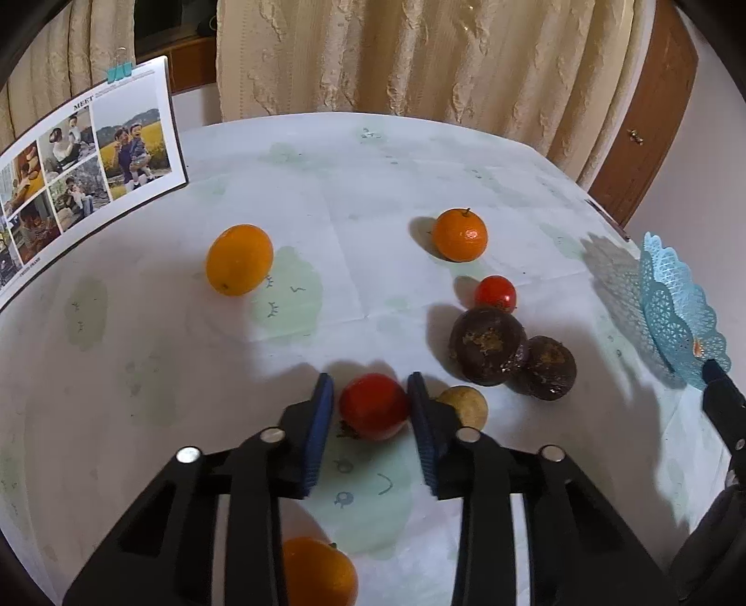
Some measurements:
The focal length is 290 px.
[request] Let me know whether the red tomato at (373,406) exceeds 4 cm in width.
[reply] no
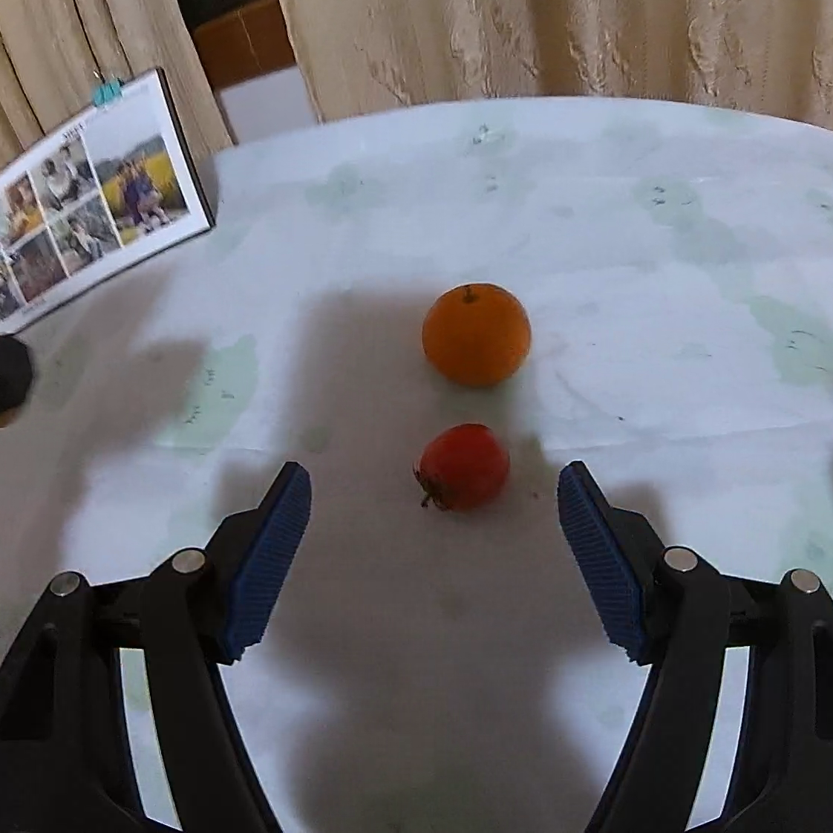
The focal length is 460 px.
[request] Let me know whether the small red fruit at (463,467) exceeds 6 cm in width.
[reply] no
